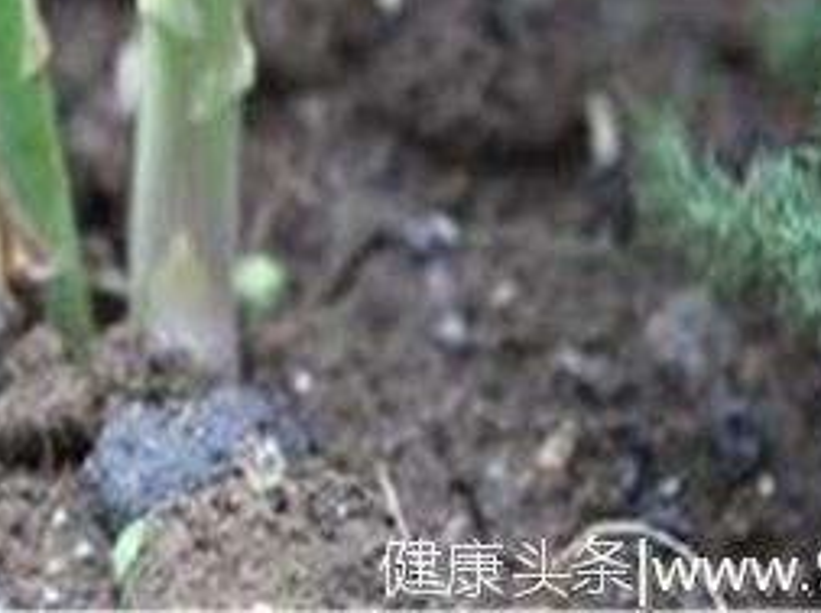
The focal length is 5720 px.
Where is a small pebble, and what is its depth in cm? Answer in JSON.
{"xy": [180, 449], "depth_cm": 73.0}
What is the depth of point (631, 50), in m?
0.867
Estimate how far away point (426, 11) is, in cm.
85.3
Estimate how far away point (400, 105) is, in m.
0.839
